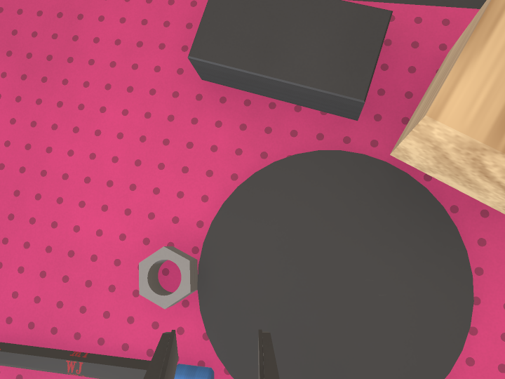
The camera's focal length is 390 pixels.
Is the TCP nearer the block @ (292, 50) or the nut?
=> the nut
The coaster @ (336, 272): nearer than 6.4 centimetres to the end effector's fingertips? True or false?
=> true
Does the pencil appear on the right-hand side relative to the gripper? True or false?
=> false
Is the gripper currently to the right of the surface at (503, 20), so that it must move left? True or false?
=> false
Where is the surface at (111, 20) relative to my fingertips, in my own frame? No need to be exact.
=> left by 5 centimetres, up by 9 centimetres and forward by 10 centimetres
